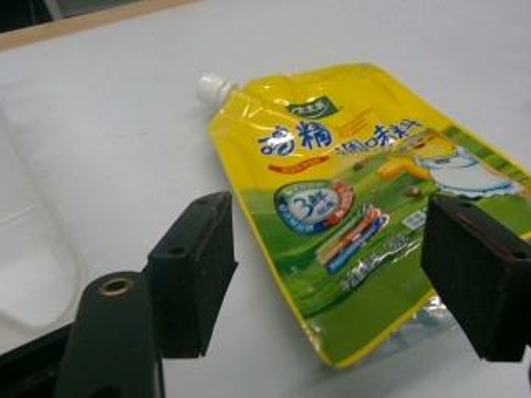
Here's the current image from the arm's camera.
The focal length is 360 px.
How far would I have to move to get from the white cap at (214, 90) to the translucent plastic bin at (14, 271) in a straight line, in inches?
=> About 6 in apart.
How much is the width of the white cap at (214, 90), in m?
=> Probably around 0.02 m.
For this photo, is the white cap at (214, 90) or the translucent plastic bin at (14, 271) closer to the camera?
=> It looks like the translucent plastic bin is nearer.
